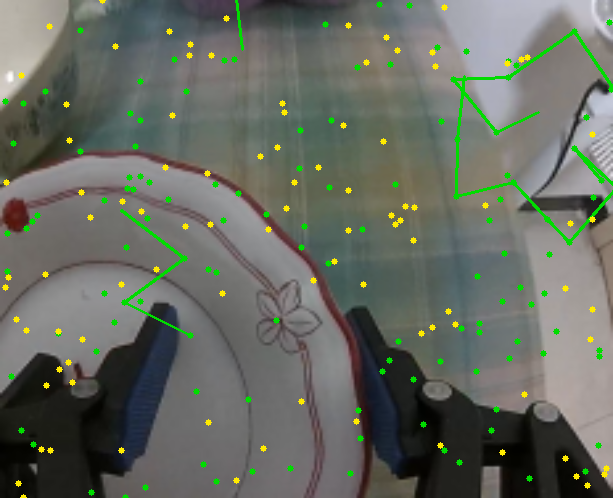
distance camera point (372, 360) 95 millimetres
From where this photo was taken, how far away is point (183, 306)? 123 millimetres
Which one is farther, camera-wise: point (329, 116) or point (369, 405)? point (329, 116)
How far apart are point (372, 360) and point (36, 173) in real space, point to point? 124 millimetres
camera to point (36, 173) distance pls 109 millimetres
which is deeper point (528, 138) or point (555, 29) point (528, 138)
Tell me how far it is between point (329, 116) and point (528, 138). 601 millimetres
